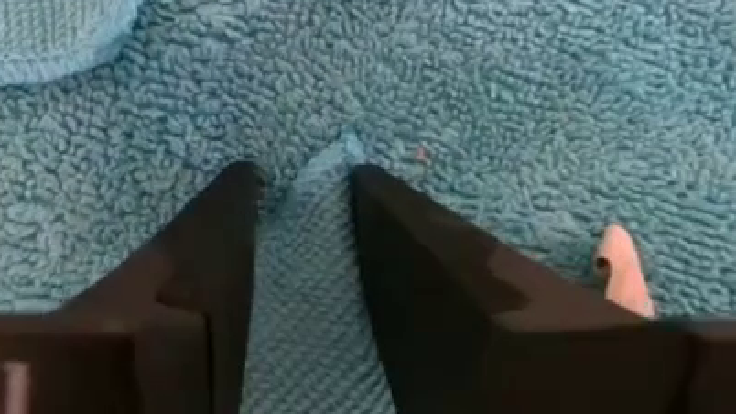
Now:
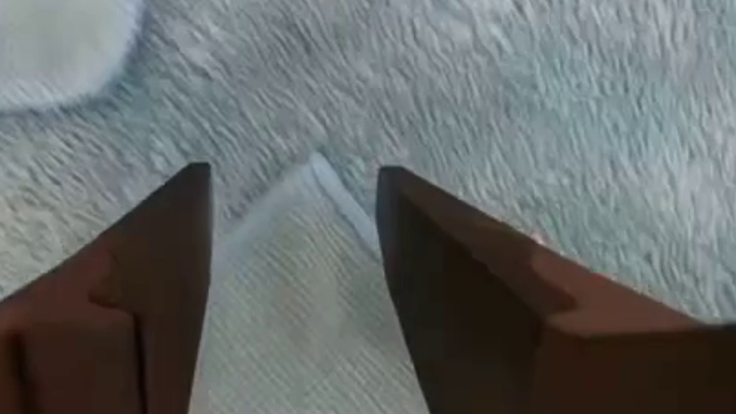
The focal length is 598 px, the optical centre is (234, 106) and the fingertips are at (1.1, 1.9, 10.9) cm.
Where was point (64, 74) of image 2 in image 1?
[63, 46]
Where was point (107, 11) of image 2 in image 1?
out of view
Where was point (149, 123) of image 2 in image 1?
[160, 99]
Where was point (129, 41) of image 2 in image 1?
[139, 4]
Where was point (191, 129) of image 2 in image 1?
[209, 103]
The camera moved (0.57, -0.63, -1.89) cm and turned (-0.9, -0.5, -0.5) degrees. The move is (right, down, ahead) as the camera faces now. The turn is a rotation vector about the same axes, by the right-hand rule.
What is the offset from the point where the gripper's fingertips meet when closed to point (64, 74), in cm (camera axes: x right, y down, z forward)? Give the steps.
In image 1: (63, 46)
Lens distortion: small
With the camera's turn undone = (63, 46) rotated by (0.9, 0.5, 0.5) degrees = (69, 35)
Disparity in y = 35 - 74 = -39 px
Pixels from centre = 35 - 106 = -71 px
Depth = (focal length * move down - pixels from centre * move ahead) / disparity = (598 * (-0.63) - (-71) * (-1.89)) / (-39) = (-376.74 - 134.19) / (-39) = -510.93 / (-39) = 13.1 cm
Right of the camera = (x - centre x) * depth / focal length = (64 - 234) * 13.1 / 598 = -3.7 cm
Down from the camera = (y - centre y) * depth / focal length = (74 - 106) * 13.1 / 598 = -0.7 cm
Offset = (right, down, depth) - fingertips = (-3.7, -0.7, 13.1) - (1.1, 1.9, 10.9) = (-4.8, -2.6, 2.2) cm
Between the fingers? no
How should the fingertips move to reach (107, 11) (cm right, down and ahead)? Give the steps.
In image 1: out of view, so can't triangulate
Estimated depth: about 12.5 cm
Right of the camera = (x - centre x) * depth / focal length = (107 - 234) * 12.5 / 598 = -2.7 cm
Down from the camera = (y - centre y) * depth / focal length = (11 - 106) * 12.5 / 598 = -2.0 cm
Offset = (right, down, depth) - fingertips = (-2.7, -2.0, 12.5) - (1.1, 1.9, 10.9) = (-3.8, -3.9, 1.6) cm
Between the fingers? no
